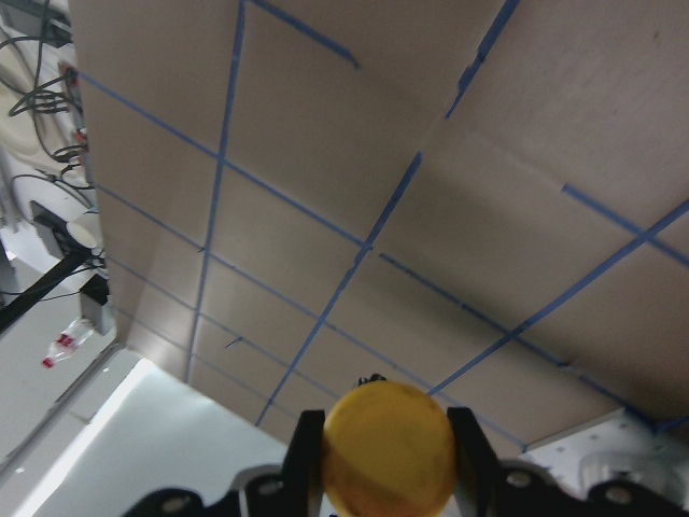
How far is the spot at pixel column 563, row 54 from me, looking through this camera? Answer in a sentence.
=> The distance from the camera to the spot at pixel column 563, row 54 is 426 mm.
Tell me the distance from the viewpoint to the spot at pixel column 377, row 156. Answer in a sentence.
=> The spot at pixel column 377, row 156 has a depth from the camera of 587 mm.
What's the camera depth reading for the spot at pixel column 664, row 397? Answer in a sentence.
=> Along the camera's viewing axis, the spot at pixel column 664, row 397 is 663 mm out.
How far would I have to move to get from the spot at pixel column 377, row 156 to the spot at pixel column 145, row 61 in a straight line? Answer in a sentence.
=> The segment joining the spot at pixel column 377, row 156 and the spot at pixel column 145, row 61 has a length of 323 mm.
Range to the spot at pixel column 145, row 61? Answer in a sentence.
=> Seen from the camera, the spot at pixel column 145, row 61 lies at a depth of 636 mm.
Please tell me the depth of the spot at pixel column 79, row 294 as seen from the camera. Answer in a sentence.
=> Seen from the camera, the spot at pixel column 79, row 294 lies at a depth of 1355 mm.
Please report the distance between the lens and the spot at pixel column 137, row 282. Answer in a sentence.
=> The spot at pixel column 137, row 282 is at a depth of 1123 mm.
